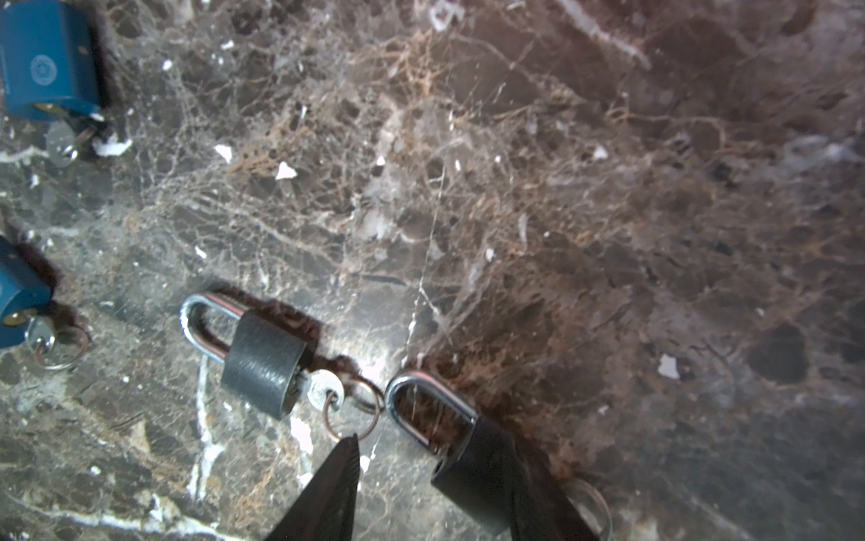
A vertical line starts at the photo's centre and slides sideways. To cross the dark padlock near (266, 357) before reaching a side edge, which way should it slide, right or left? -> Left.
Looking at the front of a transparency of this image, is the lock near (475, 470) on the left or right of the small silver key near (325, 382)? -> Right.
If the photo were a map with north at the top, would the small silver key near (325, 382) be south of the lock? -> No.
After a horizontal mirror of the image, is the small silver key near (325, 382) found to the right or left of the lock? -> Right.
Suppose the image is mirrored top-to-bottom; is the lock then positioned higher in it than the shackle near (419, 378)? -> Yes.
